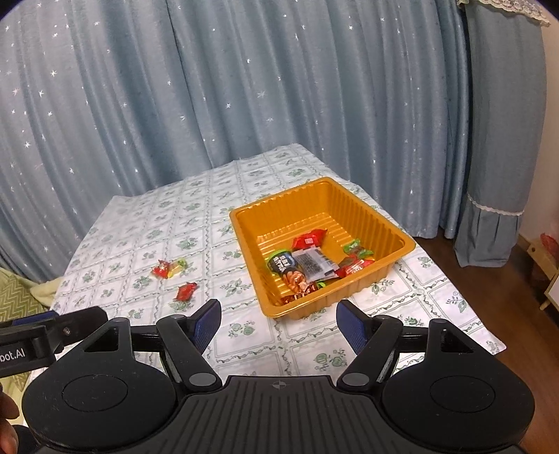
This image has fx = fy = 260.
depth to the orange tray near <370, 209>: 40 cm.
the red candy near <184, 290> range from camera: 42 cm.
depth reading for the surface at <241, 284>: 43 cm.
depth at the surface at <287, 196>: 51 cm.
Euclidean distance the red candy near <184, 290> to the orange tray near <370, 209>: 34 cm.
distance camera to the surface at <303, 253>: 43 cm.
